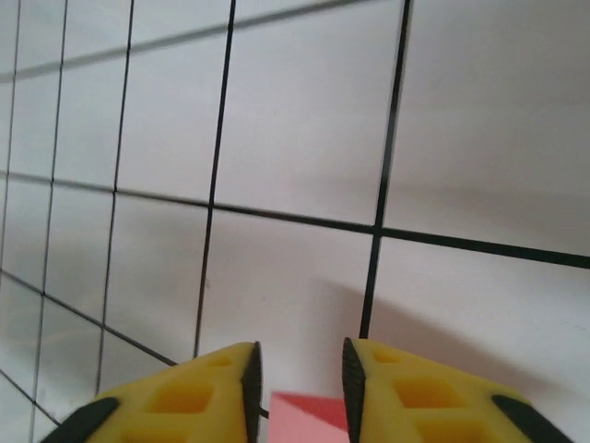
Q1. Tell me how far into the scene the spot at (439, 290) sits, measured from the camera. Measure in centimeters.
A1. 13.9 cm.

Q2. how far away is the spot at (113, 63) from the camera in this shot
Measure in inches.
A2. 10.4 in.

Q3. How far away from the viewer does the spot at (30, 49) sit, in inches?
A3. 13.5 in.

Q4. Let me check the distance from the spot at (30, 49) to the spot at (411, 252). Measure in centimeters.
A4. 40.1 cm.

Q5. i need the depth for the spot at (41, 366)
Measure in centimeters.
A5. 32.1 cm.

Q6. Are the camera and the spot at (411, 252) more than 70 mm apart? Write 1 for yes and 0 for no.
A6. 1

